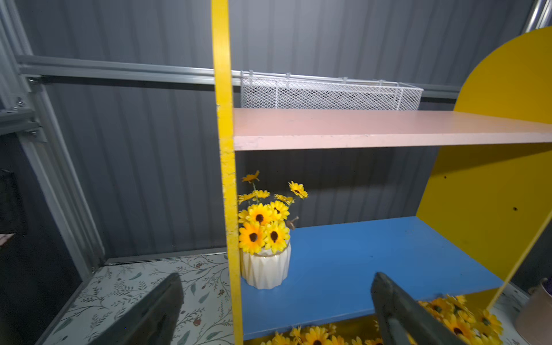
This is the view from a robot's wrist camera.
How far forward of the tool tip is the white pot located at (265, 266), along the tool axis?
around 15.0 cm
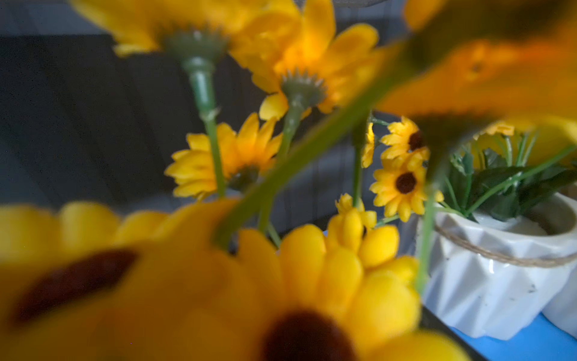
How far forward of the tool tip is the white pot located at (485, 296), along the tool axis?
around 1.3 cm
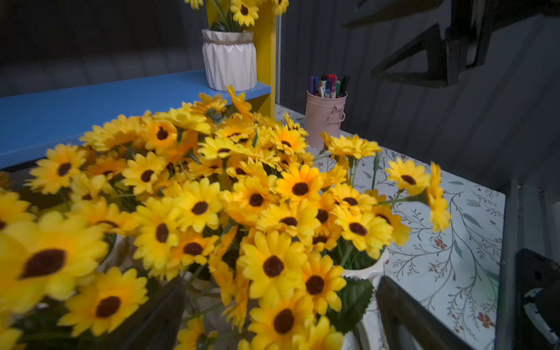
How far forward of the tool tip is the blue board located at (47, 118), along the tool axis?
around 17.6 cm
